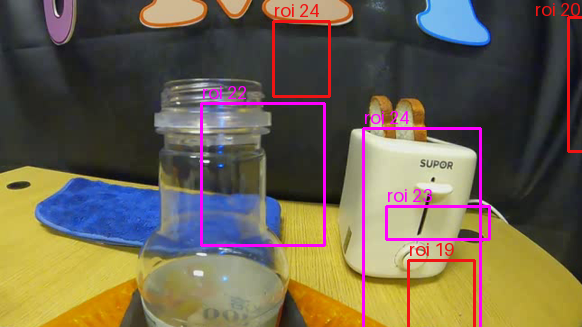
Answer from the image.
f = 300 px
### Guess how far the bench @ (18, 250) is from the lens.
Around 21.9 centimetres.

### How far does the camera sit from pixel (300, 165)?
Its depth is about 50.1 centimetres.

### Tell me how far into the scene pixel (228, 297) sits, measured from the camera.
About 8.6 centimetres from the camera.

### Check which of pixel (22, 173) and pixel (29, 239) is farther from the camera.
Pixel (22, 173) is further away.

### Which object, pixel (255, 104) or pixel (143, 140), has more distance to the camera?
Pixel (143, 140) is deeper.

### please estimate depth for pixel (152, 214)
I'd estimate 34.1 centimetres.

